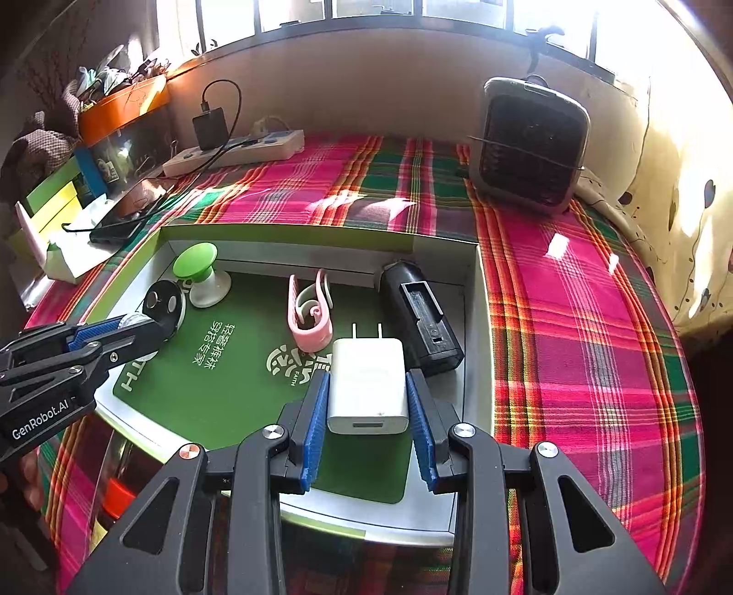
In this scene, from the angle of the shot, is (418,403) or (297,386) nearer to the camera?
(418,403)

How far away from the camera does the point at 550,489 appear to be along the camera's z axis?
4.8 centimetres

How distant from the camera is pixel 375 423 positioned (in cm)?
10.7

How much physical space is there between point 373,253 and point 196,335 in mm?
124

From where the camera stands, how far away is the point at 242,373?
140 millimetres

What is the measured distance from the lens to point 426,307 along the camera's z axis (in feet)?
0.46

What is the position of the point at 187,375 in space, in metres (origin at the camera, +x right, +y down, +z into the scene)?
(-0.103, 0.040, 0.138)

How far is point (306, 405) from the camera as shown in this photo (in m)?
0.09

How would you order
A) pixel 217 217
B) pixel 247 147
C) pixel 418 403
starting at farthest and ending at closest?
pixel 247 147
pixel 217 217
pixel 418 403

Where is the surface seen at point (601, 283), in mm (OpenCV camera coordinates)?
(208, -20, 183)

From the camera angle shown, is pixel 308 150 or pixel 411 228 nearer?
pixel 411 228

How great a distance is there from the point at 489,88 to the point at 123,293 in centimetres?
36.3

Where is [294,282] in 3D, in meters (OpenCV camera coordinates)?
(-0.040, -0.014, 0.159)

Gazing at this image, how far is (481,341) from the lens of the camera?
0.12m

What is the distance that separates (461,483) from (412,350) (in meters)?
0.07

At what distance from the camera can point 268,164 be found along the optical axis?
0.34 m

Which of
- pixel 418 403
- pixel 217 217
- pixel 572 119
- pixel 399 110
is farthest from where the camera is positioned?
pixel 399 110

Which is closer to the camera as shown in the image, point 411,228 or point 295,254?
point 295,254

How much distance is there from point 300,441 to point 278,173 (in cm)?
32.6

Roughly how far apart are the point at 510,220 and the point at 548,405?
0.18 m

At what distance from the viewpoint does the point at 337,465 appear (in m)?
0.11

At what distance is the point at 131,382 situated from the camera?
0.13 meters

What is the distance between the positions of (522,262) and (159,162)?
0.71m
